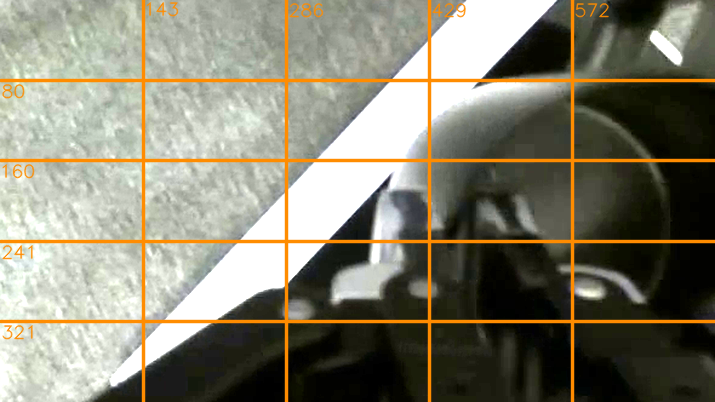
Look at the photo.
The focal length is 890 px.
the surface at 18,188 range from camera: 28.7 centimetres
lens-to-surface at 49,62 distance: 28.3 centimetres
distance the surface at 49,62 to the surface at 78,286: 7.5 centimetres
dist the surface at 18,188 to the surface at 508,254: 19.5 centimetres
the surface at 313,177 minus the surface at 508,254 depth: 13.1 centimetres
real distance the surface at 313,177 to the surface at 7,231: 10.4 centimetres
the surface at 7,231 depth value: 28.9 centimetres
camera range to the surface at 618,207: 26.1 centimetres
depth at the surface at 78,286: 29.3 centimetres
